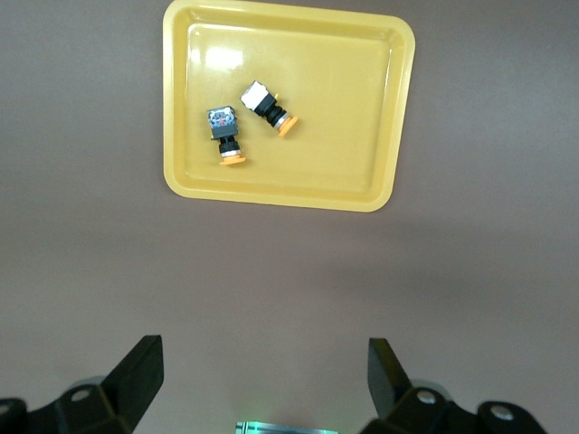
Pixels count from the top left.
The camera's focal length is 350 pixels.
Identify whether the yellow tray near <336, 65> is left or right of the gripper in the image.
right
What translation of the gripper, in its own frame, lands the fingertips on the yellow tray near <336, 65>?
3.1 inches to the right / 9.3 inches up / 14.1 inches forward
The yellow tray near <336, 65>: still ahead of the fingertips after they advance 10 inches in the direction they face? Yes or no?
yes
